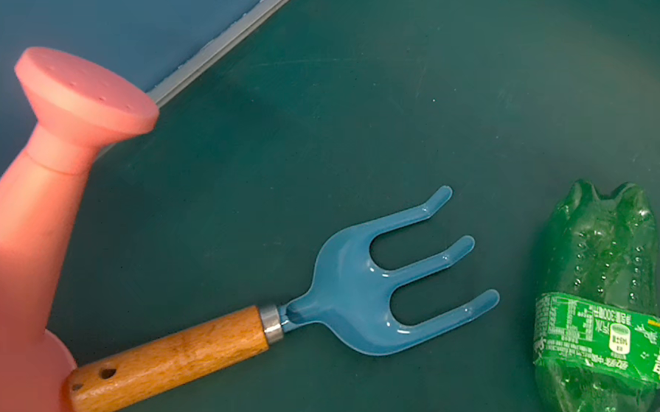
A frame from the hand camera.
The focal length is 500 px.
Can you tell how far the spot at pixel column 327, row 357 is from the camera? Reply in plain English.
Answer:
The spot at pixel column 327, row 357 has a depth from the camera of 0.269 meters.
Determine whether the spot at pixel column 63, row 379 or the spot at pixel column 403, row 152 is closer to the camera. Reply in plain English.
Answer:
Comparing the spot at pixel column 63, row 379 with the spot at pixel column 403, row 152, the nearer to the camera is the spot at pixel column 63, row 379.
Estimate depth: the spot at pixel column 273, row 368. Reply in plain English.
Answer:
The spot at pixel column 273, row 368 appears at a camera distance of 0.269 meters.
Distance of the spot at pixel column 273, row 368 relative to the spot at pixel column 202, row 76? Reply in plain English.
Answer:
distance from the spot at pixel column 202, row 76 to the spot at pixel column 273, row 368 is roughly 0.177 meters
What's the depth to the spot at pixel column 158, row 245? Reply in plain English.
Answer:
The camera is separated from the spot at pixel column 158, row 245 by 0.299 meters.
